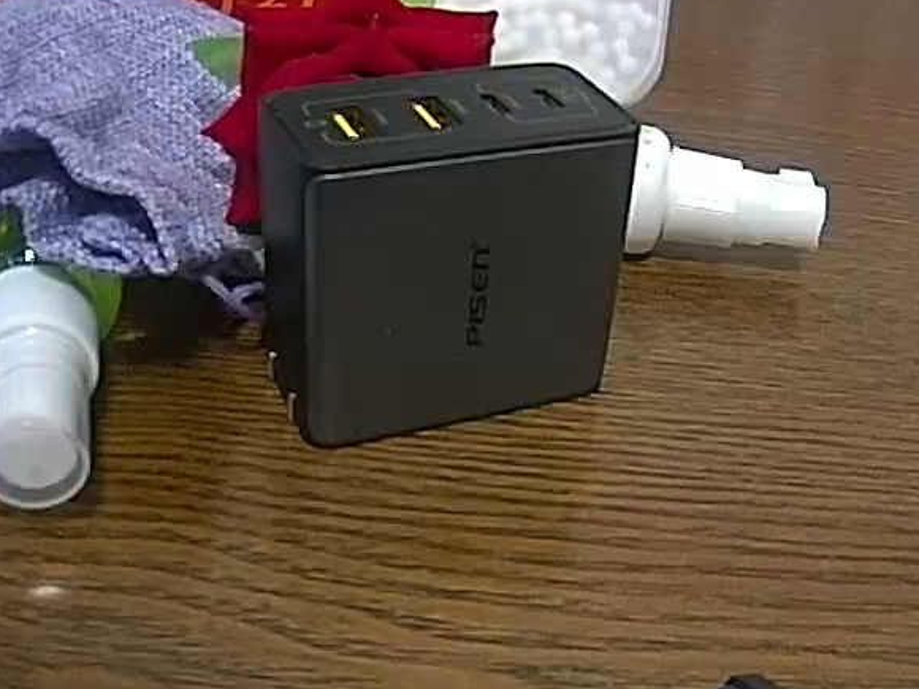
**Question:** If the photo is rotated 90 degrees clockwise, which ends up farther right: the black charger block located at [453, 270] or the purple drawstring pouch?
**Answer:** The purple drawstring pouch

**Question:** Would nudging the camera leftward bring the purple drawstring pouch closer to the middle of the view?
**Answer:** Yes

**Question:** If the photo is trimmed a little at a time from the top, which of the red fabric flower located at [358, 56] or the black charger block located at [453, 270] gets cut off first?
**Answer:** The red fabric flower

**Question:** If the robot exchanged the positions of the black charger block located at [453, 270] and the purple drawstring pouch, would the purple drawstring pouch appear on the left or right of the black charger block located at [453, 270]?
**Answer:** Right

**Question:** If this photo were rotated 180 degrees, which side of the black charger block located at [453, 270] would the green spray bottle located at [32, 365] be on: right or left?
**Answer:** Right

